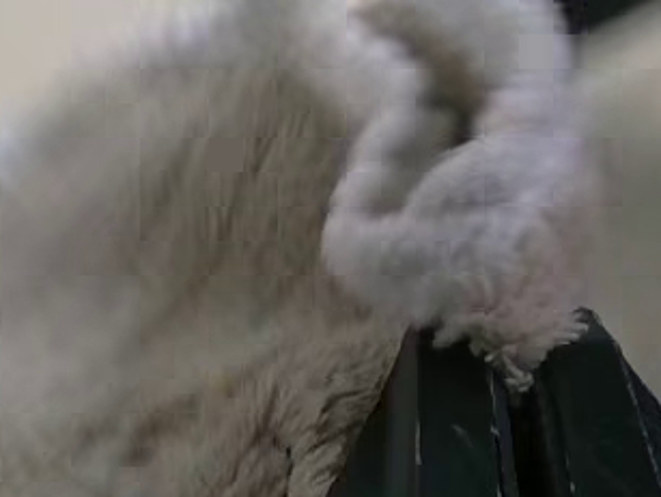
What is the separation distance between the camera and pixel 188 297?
0.383 ft

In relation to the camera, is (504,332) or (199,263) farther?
(199,263)

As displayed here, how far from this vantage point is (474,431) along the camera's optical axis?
6.6 cm

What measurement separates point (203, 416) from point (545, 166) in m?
0.05

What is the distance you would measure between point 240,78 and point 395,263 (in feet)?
0.16

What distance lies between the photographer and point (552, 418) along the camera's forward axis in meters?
0.07

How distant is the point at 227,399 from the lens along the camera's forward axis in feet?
0.33

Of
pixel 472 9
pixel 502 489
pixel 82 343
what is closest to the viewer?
pixel 502 489

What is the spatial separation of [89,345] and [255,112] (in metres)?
0.04

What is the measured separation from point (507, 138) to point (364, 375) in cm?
2.8

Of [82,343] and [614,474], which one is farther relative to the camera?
[82,343]

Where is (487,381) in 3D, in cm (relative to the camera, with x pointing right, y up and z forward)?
(1.3, -1.1, 6.9)

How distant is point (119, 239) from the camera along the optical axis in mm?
124

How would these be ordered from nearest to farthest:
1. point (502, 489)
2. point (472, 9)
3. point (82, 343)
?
point (502, 489), point (472, 9), point (82, 343)

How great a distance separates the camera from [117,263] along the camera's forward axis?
0.12m

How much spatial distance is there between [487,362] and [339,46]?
5.0 cm

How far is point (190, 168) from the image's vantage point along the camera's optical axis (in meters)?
0.12

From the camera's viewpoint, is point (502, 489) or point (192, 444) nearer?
point (502, 489)

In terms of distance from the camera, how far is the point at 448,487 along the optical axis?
0.205 ft

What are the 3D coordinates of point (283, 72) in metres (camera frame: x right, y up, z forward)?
(-0.006, 0.022, 0.107)

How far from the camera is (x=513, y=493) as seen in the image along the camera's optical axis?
0.06 meters

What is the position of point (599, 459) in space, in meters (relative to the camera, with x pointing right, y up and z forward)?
(0.021, -0.016, 0.064)
